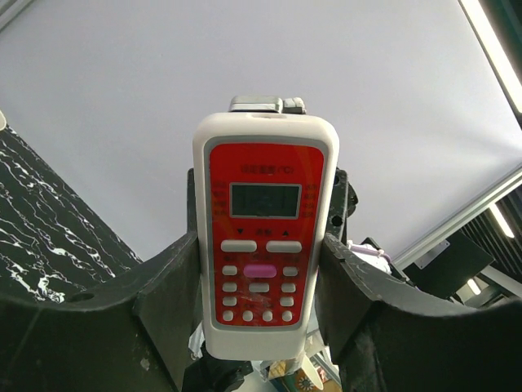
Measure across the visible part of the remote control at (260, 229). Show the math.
Real size ~ 5.3 cm
Endpoints: (197, 229), (325, 229)
Apparent size = 325 - 197 = 128 px
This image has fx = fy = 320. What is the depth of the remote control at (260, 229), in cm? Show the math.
Distance from the camera = focal length * real size / apparent size = 320 * 5.3 / 128 = 13.2 cm
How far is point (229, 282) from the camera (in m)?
0.143
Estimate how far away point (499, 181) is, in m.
0.823
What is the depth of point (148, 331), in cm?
8.0
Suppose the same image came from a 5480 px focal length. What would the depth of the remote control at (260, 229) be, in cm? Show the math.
Distance from the camera = focal length * real size / apparent size = 5480 * 5.3 / 128 = 226.9 cm
